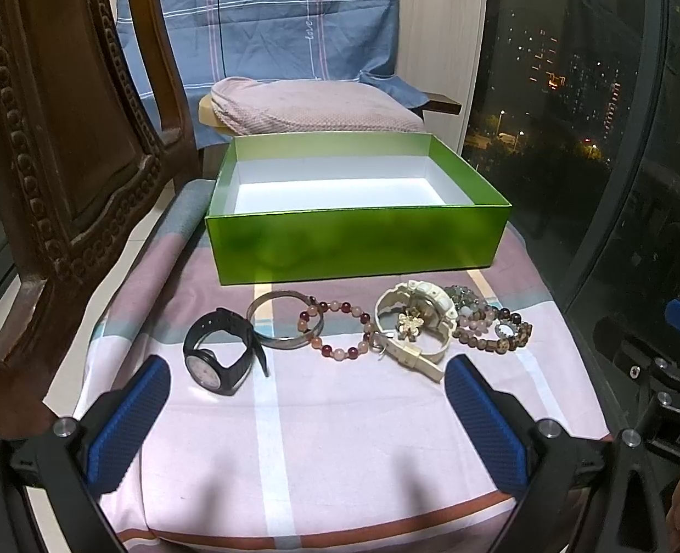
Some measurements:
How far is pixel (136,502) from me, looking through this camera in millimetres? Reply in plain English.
About 138 mm.

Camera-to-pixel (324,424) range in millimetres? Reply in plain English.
About 202 mm.

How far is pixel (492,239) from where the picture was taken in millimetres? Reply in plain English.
It's 308 mm away.

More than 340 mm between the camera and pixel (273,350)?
No.

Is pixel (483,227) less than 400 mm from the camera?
Yes.

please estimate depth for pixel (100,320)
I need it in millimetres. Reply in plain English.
Roughly 195 mm from the viewpoint.

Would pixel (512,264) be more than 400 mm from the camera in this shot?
No.

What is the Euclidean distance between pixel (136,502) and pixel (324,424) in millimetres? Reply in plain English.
~130 mm

